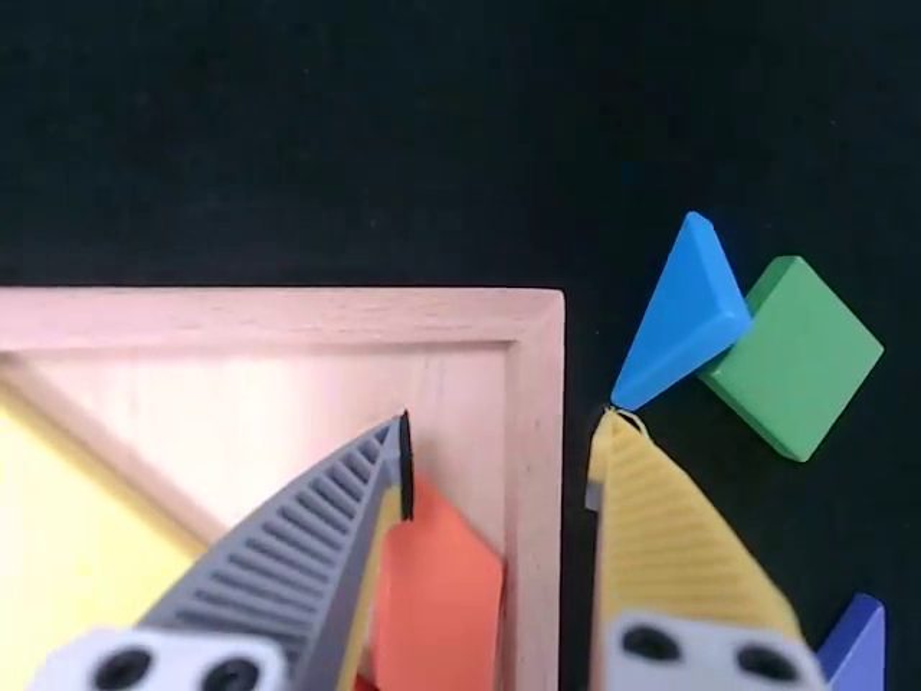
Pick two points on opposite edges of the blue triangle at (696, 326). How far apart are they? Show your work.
True size ≈ 2.0 cm
Opposite edges: (648, 306), (734, 342)
Apparent size = sqrt((734 - 648)^2 + (342 - 306)^2) = 93 px
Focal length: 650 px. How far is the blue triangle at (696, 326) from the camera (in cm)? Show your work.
Distance = focal length * true size / apparent size = 650 * 2.0 / 93 = 14.0 cm
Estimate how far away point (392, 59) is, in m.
0.127
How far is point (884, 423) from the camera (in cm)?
17.0
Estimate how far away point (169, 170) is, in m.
0.119
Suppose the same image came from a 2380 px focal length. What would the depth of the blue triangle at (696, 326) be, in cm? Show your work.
Distance = focal length * true size / apparent size = 2380 * 2.0 / 93 = 51.2 cm
